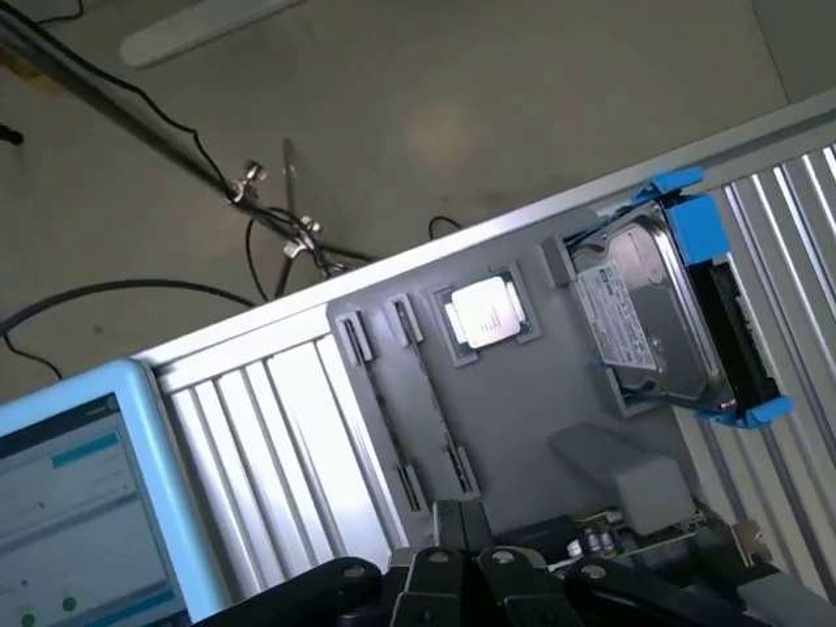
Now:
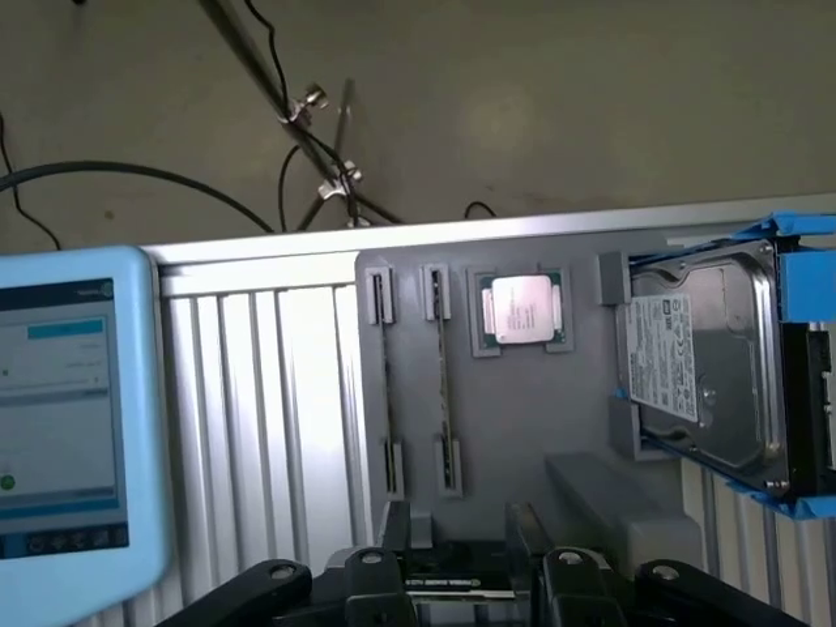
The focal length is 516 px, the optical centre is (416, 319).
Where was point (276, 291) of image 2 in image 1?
[263, 361]
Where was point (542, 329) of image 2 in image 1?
[509, 325]
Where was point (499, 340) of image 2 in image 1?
[473, 345]
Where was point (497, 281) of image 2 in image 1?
[455, 294]
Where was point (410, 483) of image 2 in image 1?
[431, 498]
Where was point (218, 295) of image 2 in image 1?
[213, 379]
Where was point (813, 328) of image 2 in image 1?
[716, 262]
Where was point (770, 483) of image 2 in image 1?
[723, 405]
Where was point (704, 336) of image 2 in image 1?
[637, 293]
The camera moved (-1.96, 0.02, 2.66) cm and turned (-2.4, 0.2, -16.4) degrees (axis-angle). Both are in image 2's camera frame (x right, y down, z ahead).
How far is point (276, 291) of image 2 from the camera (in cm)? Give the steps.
Match in image 1: (263, 361)
Lens distortion: small
With the camera's turn undone = (263, 361) rotated by (2.4, -0.2, 16.4) degrees = (259, 295)
Shift in x = 259 - 276 = -17 px
Pixels from centre = 259 - 416 = -157 px
Depth = (focal length * move right - pixels from centre * move ahead) / shift = (516 * (-1.96) - (-157) * 2.66) / (-17) = (-1011.36 - (-417.62)) / (-17) = -593.74 / (-17) = 34.9 cm
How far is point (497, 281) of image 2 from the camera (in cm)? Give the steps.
Match in image 1: (455, 294)
Lens distortion: small
With the camera's turn undone = (455, 294) rotated by (2.4, -0.2, 16.4) degrees = (462, 284)
Shift in x = 462 - 497 = -35 px
Pixels from centre = 462 - 416 = 46 px
Depth = (focal length * move right - pixels from centre * move ahead) / shift = (516 * (-1.96) - 46 * 2.66) / (-35) = (-1011.36 - 122.36) / (-35) = -1133.72 / (-35) = 32.4 cm
